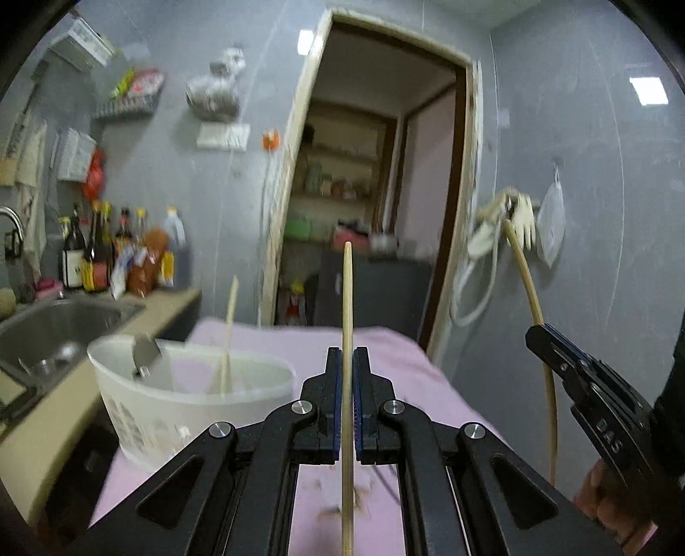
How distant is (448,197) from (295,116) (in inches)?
28.42

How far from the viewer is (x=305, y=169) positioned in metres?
1.986

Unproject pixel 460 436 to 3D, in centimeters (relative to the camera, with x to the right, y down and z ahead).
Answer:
(3.6, 4.6, 6.7)

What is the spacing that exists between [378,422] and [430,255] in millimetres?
1501

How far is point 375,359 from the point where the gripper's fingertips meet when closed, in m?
0.394

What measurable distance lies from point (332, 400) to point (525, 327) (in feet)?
3.019

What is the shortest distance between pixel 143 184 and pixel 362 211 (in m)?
1.808

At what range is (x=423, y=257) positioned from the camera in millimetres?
1547

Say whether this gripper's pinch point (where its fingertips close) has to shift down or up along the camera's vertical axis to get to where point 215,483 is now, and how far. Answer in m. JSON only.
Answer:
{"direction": "down", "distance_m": 0.017}

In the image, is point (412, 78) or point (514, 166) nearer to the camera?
point (514, 166)

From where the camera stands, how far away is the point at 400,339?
56.5 cm

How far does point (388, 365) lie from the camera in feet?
1.602

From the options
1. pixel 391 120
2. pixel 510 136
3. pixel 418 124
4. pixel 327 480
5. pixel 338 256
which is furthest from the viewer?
pixel 391 120

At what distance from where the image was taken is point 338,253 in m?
1.424

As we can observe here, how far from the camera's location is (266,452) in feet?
0.206

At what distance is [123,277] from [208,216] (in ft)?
1.096

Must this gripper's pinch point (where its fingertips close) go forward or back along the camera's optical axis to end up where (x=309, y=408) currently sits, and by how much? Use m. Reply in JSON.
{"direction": "back", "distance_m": 0.046}

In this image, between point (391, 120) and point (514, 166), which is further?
point (391, 120)

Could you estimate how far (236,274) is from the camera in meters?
0.803

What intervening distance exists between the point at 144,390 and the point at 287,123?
0.851m

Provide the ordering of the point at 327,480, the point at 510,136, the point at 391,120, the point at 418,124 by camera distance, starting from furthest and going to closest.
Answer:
the point at 391,120 → the point at 418,124 → the point at 510,136 → the point at 327,480

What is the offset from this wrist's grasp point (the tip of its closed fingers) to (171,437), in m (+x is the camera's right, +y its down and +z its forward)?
(-0.131, 0.079, 0.013)

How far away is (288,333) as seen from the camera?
55.4cm

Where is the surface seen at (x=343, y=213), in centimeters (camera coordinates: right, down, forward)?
(-0.8, -63.8, 217.4)

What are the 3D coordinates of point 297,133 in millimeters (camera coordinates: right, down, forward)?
(-155, -516, 753)

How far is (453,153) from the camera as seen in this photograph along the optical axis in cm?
100.3

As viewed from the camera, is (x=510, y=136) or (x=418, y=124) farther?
(x=418, y=124)
